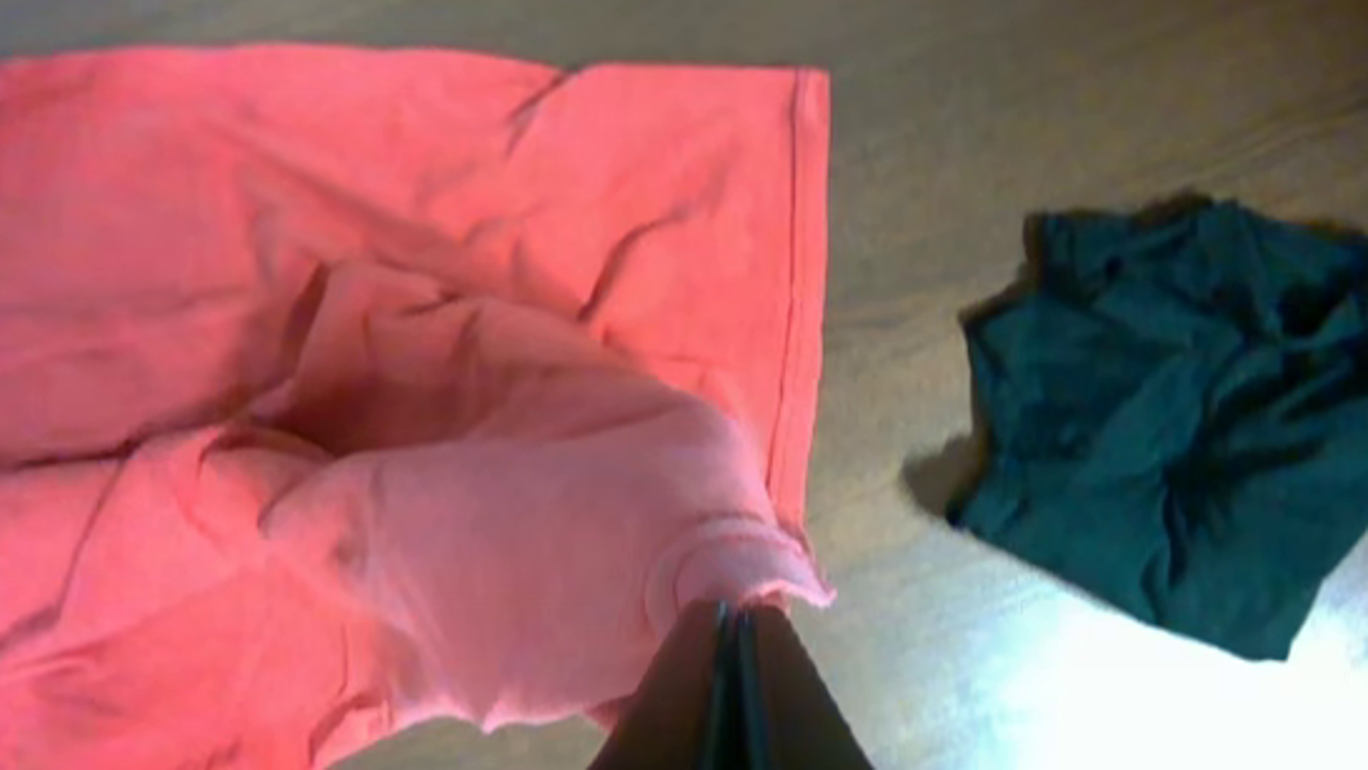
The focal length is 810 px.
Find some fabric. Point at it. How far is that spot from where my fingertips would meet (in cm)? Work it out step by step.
Where the fingertips would meet: pixel (728, 645), depth ~ 9.5 cm
Fabric: pixel (378, 301), depth ~ 38.8 cm
Forward = object depth - fingertip depth = 38.8 - 9.5 = 29.3 cm
Right of the fingertips ~ -16.8 cm
Down from the fingertips ~ -5.7 cm
Distance = sqrt(forward**2 + right**2 + down**2) = sqrt(29.3**2 + (-16.8)**2 + (-5.7)**2) = 34.3 cm
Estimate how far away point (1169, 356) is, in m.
0.38
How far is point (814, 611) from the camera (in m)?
0.39
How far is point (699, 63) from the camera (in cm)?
44.3
